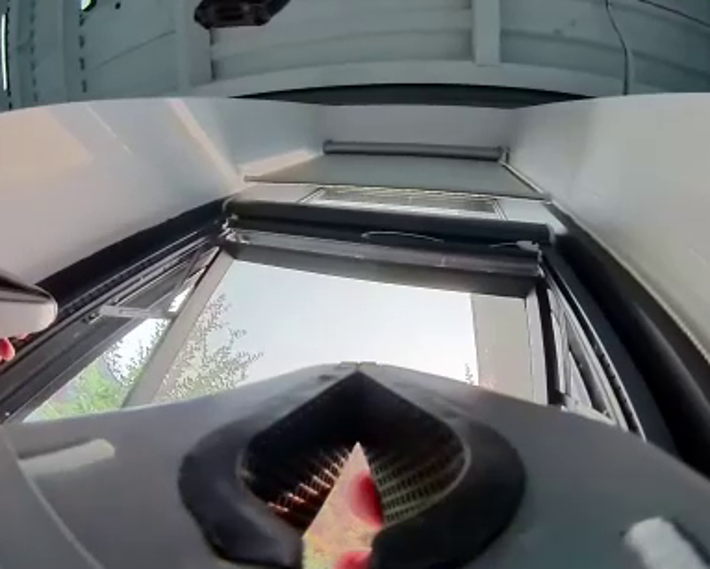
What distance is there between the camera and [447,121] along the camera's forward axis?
963 millimetres

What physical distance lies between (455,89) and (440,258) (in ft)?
3.236

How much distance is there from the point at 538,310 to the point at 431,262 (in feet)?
0.668

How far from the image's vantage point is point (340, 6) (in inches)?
40.65

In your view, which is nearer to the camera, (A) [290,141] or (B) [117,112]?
(B) [117,112]

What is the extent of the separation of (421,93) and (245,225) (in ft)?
3.327

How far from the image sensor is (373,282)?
566 millimetres

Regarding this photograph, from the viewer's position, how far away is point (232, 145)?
0.603 meters

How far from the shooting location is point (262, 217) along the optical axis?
23.47 inches

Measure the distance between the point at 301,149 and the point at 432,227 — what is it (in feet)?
2.213

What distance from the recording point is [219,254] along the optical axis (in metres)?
0.608

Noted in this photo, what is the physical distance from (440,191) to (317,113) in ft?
2.377

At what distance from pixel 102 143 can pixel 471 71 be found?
1.276 metres

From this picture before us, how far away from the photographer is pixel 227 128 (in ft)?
1.854

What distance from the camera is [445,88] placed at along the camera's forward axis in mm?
1017

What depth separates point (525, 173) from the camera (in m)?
0.746

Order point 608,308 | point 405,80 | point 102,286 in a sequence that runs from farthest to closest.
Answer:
1. point 405,80
2. point 102,286
3. point 608,308

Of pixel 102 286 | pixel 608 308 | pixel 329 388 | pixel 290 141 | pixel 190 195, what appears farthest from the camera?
pixel 290 141

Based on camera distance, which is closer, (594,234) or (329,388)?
(329,388)

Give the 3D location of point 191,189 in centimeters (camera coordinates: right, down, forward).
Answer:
(-34.8, -18.9, 52.6)

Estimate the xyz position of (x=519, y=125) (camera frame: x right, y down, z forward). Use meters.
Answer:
(0.557, -0.508, 0.760)

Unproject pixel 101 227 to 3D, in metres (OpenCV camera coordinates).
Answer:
(-0.408, -0.073, 0.357)

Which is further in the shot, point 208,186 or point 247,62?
point 247,62
